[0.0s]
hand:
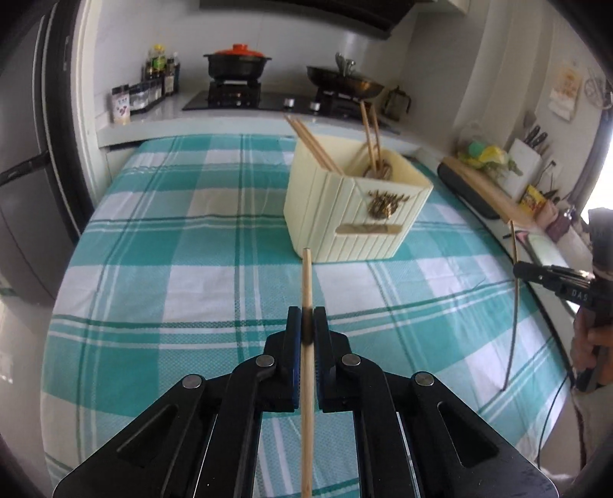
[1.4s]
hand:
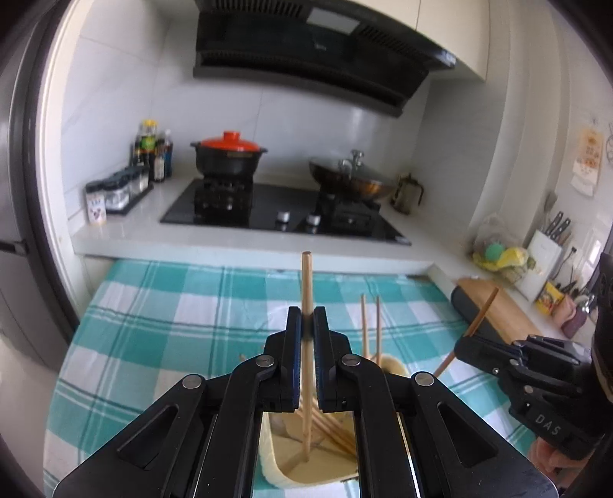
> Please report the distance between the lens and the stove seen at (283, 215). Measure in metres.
0.63 metres.
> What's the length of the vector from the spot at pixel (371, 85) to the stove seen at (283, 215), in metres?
0.66 metres.
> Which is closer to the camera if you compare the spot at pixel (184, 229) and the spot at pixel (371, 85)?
The spot at pixel (184, 229).
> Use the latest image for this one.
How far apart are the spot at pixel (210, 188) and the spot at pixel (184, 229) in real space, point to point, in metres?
0.20 metres.
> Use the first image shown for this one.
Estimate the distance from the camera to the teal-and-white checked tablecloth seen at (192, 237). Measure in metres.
0.29 metres.
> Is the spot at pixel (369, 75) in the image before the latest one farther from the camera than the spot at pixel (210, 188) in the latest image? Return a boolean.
True
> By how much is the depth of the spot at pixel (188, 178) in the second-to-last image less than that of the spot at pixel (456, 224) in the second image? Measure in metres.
0.41 metres.
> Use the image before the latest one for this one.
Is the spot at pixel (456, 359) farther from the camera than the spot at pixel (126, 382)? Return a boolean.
True
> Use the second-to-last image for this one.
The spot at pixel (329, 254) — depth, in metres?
0.29 metres.
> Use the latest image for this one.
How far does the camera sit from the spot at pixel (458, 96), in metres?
0.69 metres.
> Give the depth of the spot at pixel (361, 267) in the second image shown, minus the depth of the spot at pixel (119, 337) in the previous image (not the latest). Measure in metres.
0.42 metres.
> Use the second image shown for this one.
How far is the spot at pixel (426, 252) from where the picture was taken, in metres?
0.70 metres.
